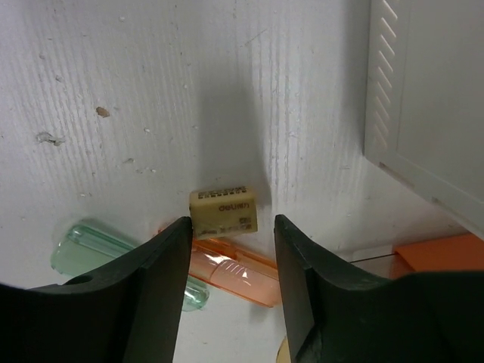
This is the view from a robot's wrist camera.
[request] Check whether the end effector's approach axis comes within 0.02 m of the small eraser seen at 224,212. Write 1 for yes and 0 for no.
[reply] 1
